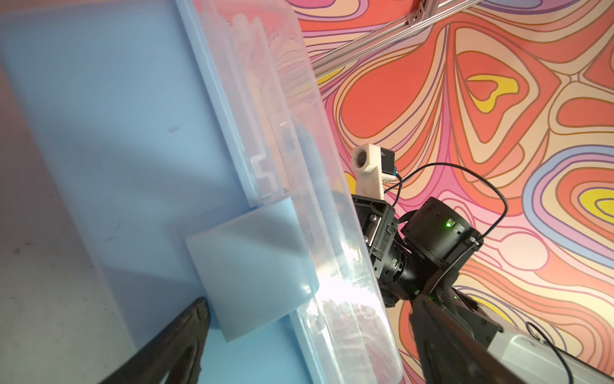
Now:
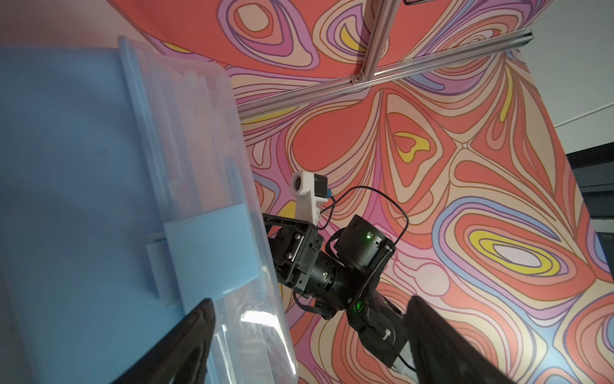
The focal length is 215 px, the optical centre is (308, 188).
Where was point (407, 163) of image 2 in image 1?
[485, 113]
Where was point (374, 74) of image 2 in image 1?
[438, 6]
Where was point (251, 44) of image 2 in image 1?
[290, 0]
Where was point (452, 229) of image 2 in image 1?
[552, 189]
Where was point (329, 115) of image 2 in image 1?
[381, 70]
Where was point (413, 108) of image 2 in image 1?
[493, 41]
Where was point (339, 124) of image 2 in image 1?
[394, 78]
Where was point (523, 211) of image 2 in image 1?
out of view
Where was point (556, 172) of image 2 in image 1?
out of view
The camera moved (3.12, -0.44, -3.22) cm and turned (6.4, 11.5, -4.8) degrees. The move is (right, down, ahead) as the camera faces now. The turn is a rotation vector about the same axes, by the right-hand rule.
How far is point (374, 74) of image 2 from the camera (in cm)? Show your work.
In image 1: (438, 6)
Lens distortion: small, but non-square pixels can throw off triangulation
Depth ≈ 64.5 cm
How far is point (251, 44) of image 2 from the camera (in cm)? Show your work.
In image 1: (290, 0)
Lens distortion: small, but non-square pixels can throw off triangulation
Depth ≈ 47.6 cm
